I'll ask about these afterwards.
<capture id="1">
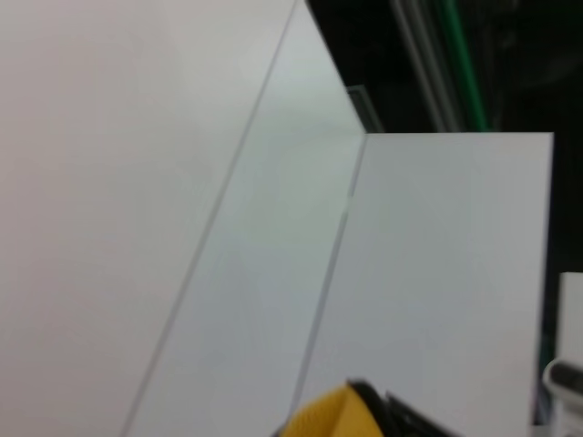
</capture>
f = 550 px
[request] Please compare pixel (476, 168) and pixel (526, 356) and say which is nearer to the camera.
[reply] Pretty sure it's pixel (526, 356).
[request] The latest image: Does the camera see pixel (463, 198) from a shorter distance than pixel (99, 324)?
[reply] No.
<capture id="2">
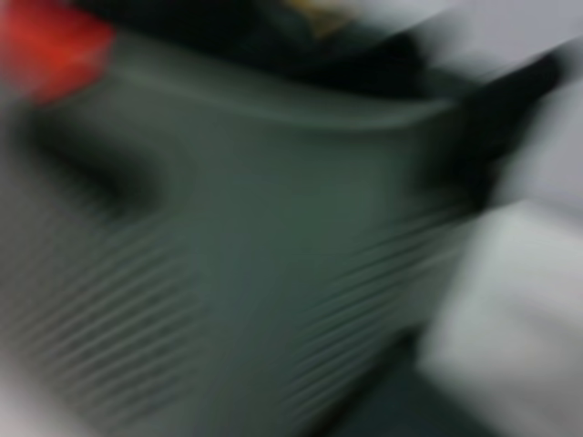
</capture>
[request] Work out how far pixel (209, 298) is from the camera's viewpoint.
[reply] Estimated at 0.244 m.
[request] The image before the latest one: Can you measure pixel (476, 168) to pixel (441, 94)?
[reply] It comes to 1.623 m.
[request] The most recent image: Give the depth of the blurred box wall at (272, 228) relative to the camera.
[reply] That's 0.226 m.
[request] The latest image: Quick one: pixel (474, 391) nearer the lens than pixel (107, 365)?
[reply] No.
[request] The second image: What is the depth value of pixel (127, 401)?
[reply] It's roughly 0.289 m from the lens.
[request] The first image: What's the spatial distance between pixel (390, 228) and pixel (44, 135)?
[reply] 0.656 m
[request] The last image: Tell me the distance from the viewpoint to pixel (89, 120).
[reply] It's roughly 0.262 m from the lens.
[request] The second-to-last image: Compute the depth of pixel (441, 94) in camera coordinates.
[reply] I'd estimate 2.569 m.
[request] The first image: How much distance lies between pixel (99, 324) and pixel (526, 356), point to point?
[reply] They're about 0.627 m apart.
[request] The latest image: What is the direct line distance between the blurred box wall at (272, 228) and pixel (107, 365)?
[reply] 0.132 m
